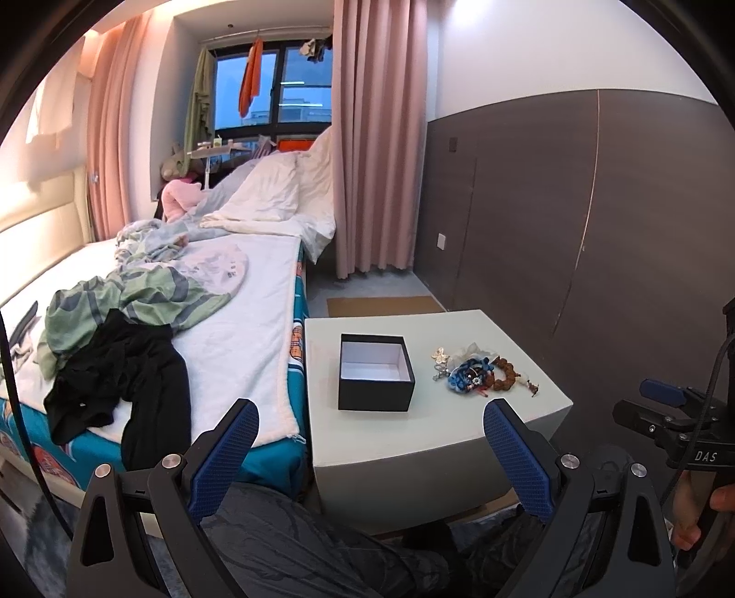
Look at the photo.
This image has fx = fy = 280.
(1) At which pixel can you see the pale low table, and how far away, in inches?
Solution: (x=460, y=428), 15 inches
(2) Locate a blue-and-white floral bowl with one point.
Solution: I don't see a blue-and-white floral bowl.
